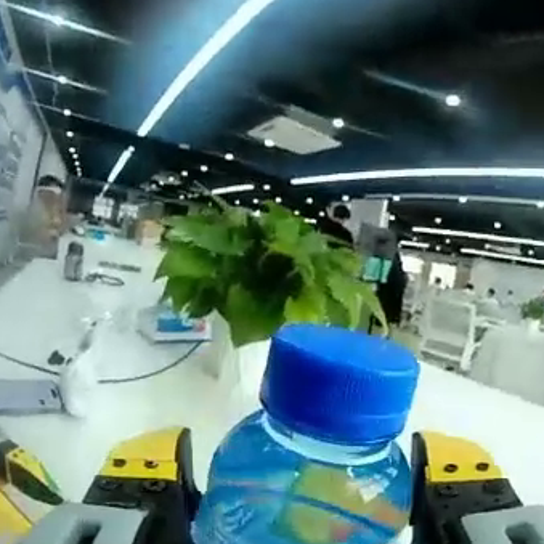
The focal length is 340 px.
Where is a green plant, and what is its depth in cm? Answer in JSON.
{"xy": [262, 268], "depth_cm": 46.8}
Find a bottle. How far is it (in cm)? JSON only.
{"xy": [305, 507], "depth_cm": 6.7}
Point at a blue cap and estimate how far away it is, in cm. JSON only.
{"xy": [337, 384], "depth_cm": 7.4}
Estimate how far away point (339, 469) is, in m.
0.073
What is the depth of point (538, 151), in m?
2.796
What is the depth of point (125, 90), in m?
3.429
